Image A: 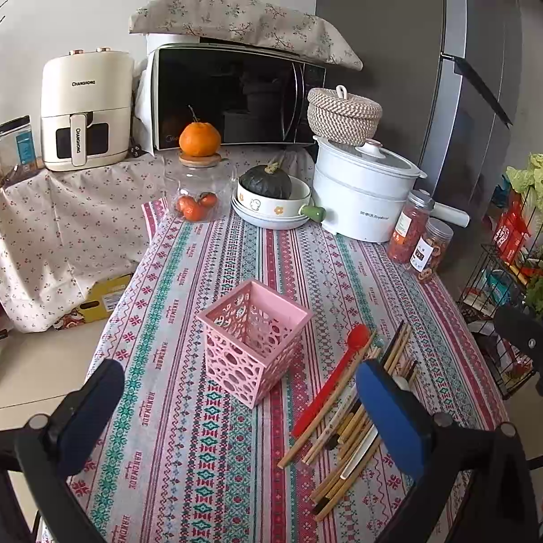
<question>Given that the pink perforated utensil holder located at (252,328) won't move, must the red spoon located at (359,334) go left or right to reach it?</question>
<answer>Left</answer>
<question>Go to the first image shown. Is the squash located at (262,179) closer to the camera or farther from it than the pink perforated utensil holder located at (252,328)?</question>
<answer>Farther</answer>
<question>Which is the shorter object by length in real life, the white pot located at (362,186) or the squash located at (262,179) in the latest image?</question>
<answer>The squash</answer>
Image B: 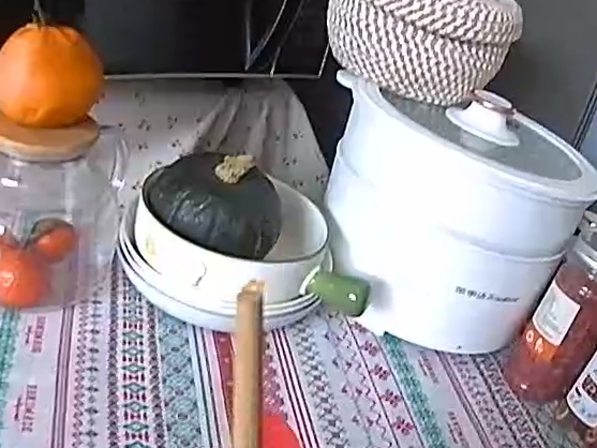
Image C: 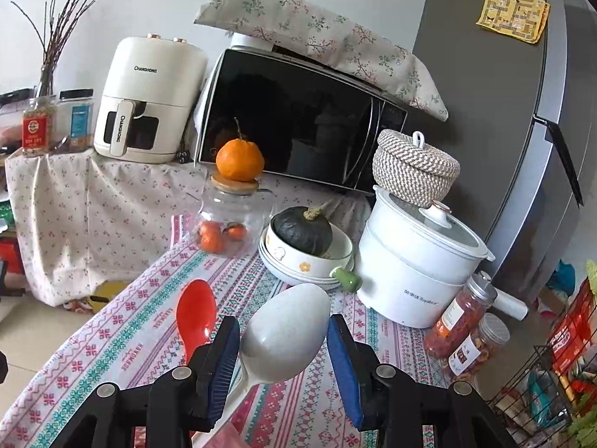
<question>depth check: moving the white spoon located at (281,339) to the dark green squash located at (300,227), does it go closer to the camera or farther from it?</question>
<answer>Farther</answer>
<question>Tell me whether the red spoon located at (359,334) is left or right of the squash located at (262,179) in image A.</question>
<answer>Right</answer>
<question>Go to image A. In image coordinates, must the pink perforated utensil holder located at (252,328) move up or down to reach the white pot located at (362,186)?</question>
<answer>Up</answer>
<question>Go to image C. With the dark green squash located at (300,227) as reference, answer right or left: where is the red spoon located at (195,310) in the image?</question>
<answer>Left</answer>
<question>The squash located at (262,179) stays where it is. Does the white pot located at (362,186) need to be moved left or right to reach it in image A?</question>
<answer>Left</answer>
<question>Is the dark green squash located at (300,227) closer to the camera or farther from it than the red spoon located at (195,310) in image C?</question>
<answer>Farther</answer>
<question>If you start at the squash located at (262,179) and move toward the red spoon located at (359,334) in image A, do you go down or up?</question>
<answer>Down</answer>
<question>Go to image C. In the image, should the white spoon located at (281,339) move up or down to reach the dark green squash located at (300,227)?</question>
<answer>Up</answer>
